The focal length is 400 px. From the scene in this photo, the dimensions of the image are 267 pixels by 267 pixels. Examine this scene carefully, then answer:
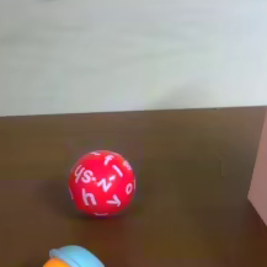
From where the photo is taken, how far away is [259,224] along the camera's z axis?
401 mm

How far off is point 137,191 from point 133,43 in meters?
0.256

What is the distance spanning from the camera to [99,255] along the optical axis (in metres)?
0.349

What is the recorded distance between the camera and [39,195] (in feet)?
1.411

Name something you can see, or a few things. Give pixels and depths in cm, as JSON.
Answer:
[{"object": "ball", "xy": [101, 183], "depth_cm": 36.7}]

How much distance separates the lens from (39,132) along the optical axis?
0.576 metres

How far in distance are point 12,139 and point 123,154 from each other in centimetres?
16.2

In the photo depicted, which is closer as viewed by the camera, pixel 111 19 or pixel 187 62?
pixel 111 19

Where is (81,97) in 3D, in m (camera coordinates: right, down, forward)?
(-0.083, -0.056, 0.633)

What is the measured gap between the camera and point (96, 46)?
0.602 metres

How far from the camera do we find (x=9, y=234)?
1.210ft

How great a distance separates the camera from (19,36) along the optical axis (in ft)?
1.899

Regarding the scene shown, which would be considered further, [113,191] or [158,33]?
[158,33]

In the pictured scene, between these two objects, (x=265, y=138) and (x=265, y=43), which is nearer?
(x=265, y=138)

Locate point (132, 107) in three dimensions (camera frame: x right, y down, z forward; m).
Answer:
(-0.005, -0.040, 0.652)

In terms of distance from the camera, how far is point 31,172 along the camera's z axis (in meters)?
0.473

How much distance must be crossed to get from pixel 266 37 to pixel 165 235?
381 millimetres

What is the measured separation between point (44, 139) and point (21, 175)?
9.8cm
